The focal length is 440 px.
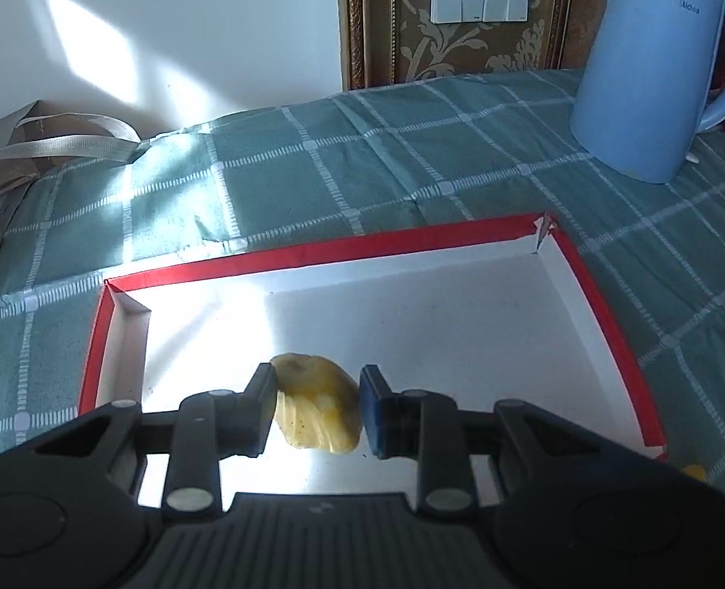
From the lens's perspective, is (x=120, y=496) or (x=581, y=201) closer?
(x=120, y=496)

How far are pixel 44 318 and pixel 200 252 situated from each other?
5.36 inches

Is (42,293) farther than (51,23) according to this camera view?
No

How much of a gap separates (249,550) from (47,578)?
1.14 inches

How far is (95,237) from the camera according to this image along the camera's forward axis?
0.32 m

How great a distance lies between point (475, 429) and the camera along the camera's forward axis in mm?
93

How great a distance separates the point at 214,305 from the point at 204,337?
0.02m

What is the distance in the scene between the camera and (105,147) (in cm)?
35.5

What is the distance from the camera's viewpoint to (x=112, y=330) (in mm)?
253

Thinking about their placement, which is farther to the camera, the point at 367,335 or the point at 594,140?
the point at 594,140

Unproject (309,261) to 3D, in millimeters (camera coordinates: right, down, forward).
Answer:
(-34, -21, 282)

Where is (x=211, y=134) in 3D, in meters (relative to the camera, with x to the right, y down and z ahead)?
(-0.157, -0.169, 0.425)

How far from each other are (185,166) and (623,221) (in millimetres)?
414

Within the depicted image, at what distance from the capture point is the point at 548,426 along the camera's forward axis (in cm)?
8.8

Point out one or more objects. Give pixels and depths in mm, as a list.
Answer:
- small yellow fruit [315,403]: 134 mm

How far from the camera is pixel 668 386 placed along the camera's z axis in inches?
9.92

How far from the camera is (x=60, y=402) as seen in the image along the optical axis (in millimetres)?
235

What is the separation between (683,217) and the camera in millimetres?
363
